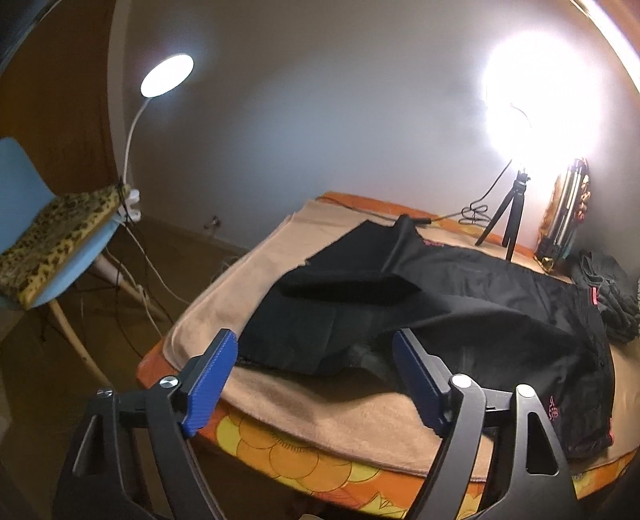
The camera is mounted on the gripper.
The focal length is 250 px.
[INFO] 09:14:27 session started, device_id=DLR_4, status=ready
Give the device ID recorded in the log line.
The device ID is DLR_4.
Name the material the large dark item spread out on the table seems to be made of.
Fabric
Range to point (479,228) (mm)?
515 mm.
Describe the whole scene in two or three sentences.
A black garment lies on a beige cloth over a table with an orange floral covering, and two gripper jaws with blue pads reach in from the bottom of the view. A bright light and a small black tripod stand at the back of the table. On the left are a light blue chair with a leopard-print cushion and a lit lamp on a bendy white neck.
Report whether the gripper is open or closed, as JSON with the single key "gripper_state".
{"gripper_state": "open"}
